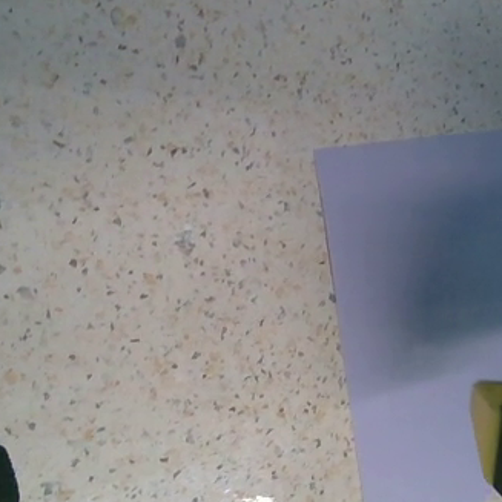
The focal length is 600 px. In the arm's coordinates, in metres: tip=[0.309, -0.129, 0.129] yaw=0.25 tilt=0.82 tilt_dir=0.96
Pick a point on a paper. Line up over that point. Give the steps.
Paper: pixel (449, 227)
Spot straight below the gripper: (61, 373)
Gap right in the picture ≈ 0.190 m
Gap up in the picture ≈ 0.054 m
Picture right, in the arm's axes = (cos(yaw), sin(yaw)) = (cos(0.25), sin(0.25)) = (0.969, 0.247)
Picture up, in the arm's axes = (-sin(yaw), cos(yaw)) = (-0.247, 0.969)
Move = gap right * picture right + gap up * picture up = 0.190 * (0.969, 0.247) + 0.054 * (-0.247, 0.969) = (0.171, 0.099) m
Goal = tip + move = (0.309, -0.129) + (0.171, 0.099) = (0.480, -0.030) m
Length of the move = sqrt(0.171^2 + 0.099^2) = 0.198 m
Lined up before moving (within 0.02 m)? 0.198 >= 0.02, so no
